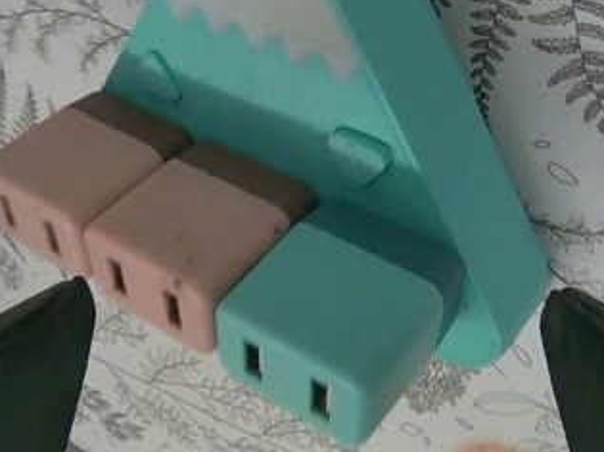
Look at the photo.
How much distance lies between the whole teal mountain-shaped socket at (x=317, y=18) and the teal plug at (x=325, y=322), point to point?
=> 65 mm
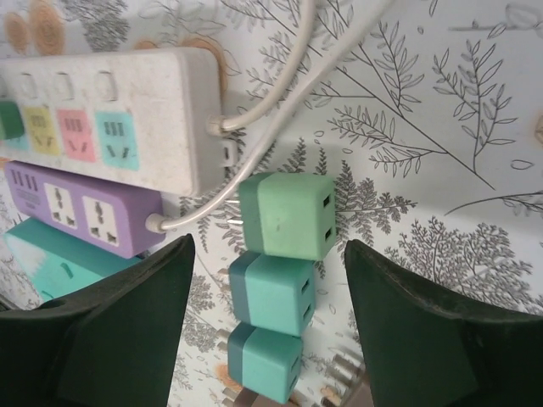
How much distance lies between the white power strip at (x=111, y=119) and the green plug at (x=288, y=216), point to point?
=> 123 mm
